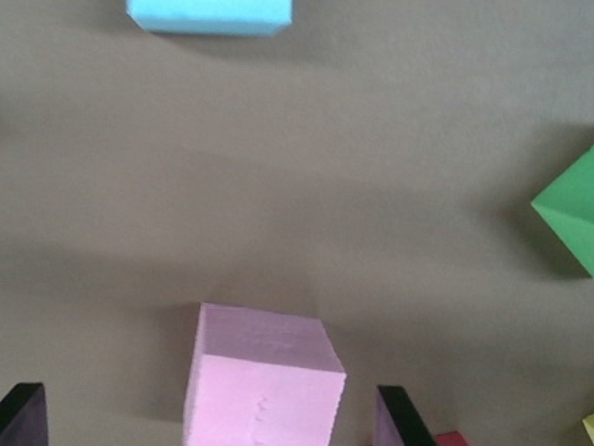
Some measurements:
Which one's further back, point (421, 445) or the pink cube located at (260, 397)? the pink cube located at (260, 397)
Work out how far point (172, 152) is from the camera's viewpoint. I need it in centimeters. approx. 26.4 cm
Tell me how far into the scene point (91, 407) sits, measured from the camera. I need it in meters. approx. 0.288 m
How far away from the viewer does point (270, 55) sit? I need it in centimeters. approx. 26.1 cm
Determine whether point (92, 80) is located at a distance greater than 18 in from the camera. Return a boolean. false
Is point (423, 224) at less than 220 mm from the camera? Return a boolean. false
